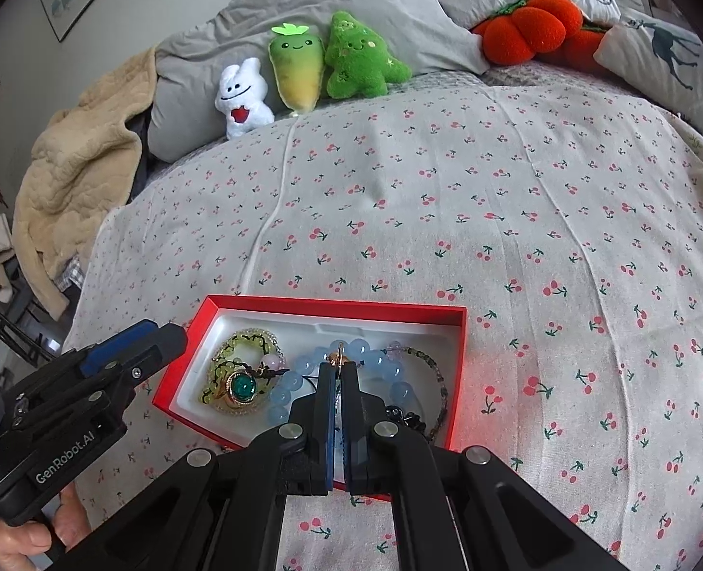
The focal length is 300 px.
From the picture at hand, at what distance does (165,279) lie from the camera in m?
0.325

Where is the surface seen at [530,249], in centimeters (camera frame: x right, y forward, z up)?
(13.8, 19.7, 2.9)

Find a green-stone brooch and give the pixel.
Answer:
(241, 387)

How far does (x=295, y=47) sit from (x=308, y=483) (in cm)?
64.7

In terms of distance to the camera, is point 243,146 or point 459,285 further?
point 243,146

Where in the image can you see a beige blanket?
[72, 163]

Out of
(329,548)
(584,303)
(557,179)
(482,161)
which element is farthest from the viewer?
(482,161)

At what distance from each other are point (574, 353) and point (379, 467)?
0.155m

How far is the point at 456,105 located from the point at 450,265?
0.839 feet

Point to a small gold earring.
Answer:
(339, 351)

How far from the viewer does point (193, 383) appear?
17.7 centimetres

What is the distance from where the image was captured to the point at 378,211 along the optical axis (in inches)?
10.64

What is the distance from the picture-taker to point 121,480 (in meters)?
0.167

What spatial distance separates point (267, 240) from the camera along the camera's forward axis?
0.965 feet

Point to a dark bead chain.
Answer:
(436, 370)

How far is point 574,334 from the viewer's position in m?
0.151

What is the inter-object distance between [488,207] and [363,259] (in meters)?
0.128

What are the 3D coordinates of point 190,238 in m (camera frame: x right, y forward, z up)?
(-0.226, 0.368, 0.068)

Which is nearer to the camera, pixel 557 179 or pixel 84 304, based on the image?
pixel 557 179

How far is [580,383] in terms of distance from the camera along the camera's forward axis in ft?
0.430

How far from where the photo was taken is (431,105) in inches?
13.01
